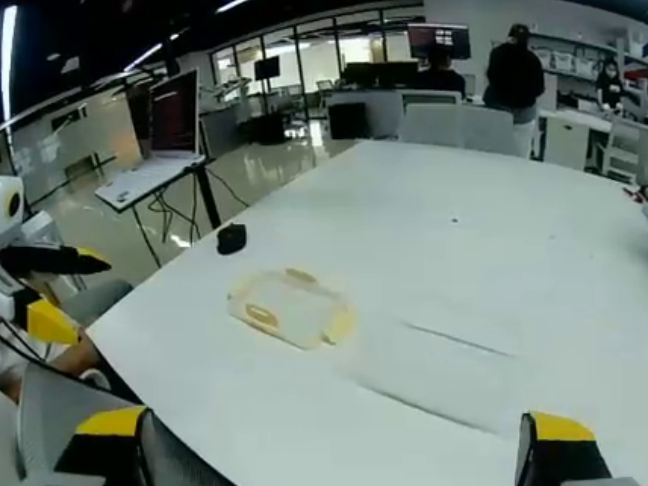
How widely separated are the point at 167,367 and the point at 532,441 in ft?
1.441

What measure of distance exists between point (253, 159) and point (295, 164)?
837 mm

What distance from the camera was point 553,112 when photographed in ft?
6.974

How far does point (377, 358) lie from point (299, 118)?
5.476 meters

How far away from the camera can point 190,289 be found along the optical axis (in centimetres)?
53.7

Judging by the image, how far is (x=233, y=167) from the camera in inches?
159.10

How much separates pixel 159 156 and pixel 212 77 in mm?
5766

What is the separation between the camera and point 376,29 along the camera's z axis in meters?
4.541

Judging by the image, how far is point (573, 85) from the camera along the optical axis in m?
3.108

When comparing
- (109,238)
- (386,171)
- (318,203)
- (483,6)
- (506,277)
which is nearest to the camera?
(506,277)

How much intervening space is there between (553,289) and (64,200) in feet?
19.604

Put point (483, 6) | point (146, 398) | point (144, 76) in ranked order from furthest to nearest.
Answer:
point (144, 76) > point (483, 6) > point (146, 398)

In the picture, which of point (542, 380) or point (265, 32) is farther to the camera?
point (265, 32)

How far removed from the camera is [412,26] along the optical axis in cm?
237.8

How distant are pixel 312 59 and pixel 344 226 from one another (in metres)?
5.494

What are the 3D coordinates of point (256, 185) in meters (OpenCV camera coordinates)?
(-0.698, -0.599, 3.227)

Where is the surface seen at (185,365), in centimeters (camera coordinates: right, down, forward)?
(-19.0, 16.5, 38.4)

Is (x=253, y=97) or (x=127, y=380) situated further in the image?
(x=253, y=97)

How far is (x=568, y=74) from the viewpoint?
3068 millimetres

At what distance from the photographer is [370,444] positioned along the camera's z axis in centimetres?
26.7

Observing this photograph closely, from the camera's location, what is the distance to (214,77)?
18.055ft

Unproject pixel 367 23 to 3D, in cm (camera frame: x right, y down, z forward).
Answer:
(71.7, -381.8, 453.9)

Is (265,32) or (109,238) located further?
(265,32)
